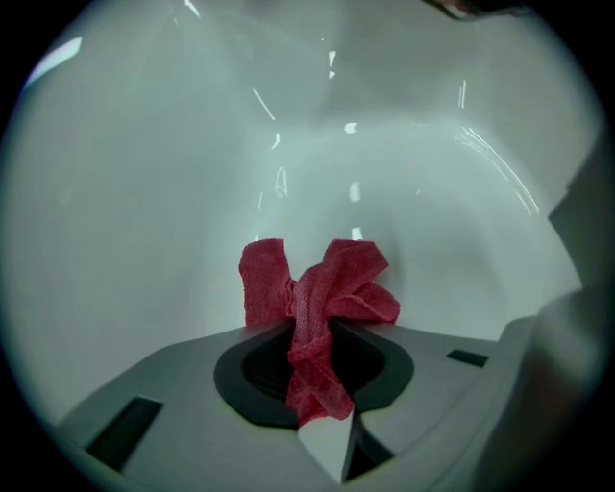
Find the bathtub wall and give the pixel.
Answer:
(145, 192)

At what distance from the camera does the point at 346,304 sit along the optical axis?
89mm

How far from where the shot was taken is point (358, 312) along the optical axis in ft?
0.287

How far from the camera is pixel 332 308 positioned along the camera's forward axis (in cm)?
9.0

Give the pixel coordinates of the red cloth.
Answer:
(317, 294)
